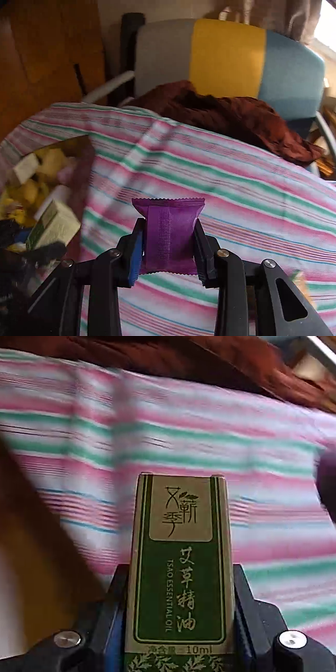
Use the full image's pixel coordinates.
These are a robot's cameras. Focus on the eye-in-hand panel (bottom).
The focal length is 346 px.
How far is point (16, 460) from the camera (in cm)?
22.3
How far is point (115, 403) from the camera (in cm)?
40.0
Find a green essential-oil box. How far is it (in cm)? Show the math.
Location: (180, 579)
Edges: (129, 581), (233, 584)
Apparent span = √((233 - 129)² + (584 - 581)²) = 104 px
Real span ≈ 3.1 cm
Distance = focal length · real span / apparent span = 346 · 3.1 / 104 = 10.3 cm
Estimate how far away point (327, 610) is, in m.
0.271
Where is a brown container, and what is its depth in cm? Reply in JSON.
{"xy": [5, 482], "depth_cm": 24.0}
